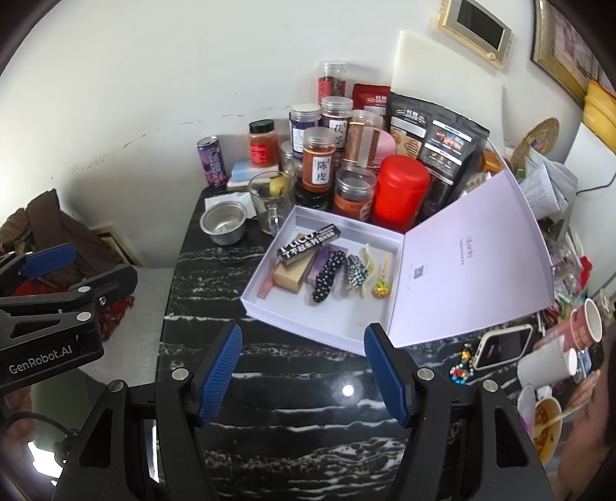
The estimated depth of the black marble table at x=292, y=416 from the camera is 29.2 centimetres.
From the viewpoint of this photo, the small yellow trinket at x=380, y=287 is 38.7 centimetres away.
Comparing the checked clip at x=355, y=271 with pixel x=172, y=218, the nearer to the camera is the checked clip at x=355, y=271.
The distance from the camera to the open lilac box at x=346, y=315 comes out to 38.2 centimetres.
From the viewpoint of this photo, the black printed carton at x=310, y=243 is 39.6 centimetres away.
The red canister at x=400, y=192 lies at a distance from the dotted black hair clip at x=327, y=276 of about 20.4 centimetres.
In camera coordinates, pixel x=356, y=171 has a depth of 40.2 centimetres.
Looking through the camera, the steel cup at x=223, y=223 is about 50.3 centimetres away.
